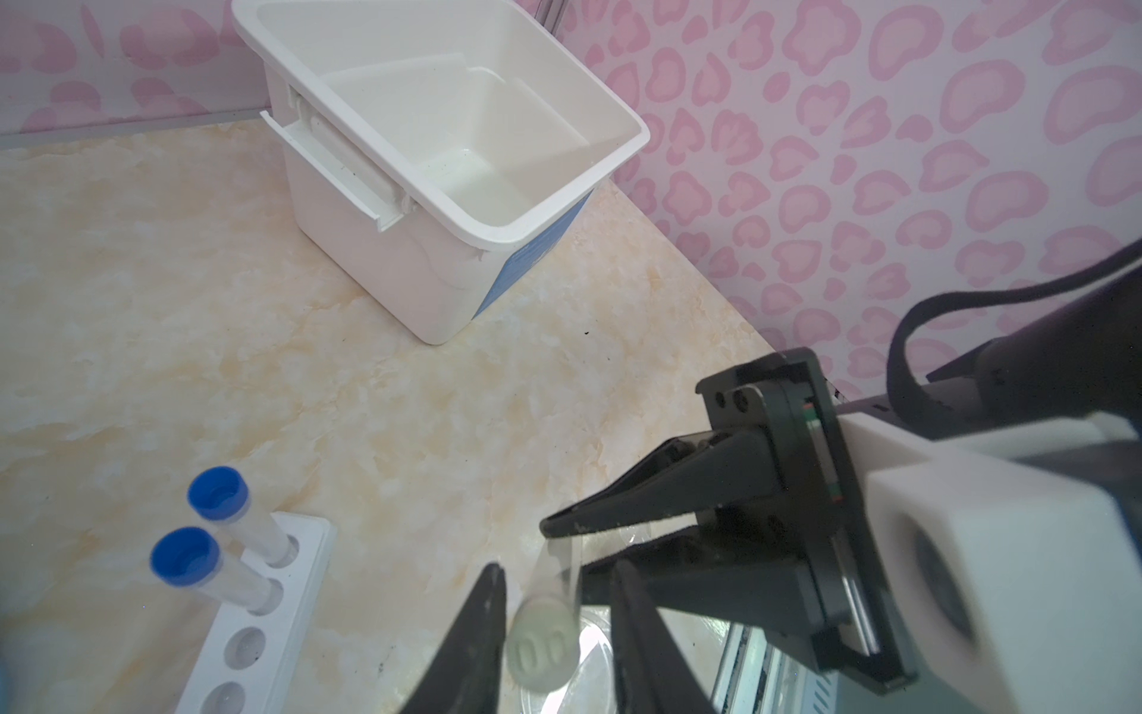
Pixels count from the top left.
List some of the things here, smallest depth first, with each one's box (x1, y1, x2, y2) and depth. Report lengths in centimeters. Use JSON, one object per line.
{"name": "white tube rack", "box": [176, 512, 336, 714], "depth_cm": 20.8}
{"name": "white plastic bin", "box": [233, 0, 649, 344], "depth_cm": 52.1}

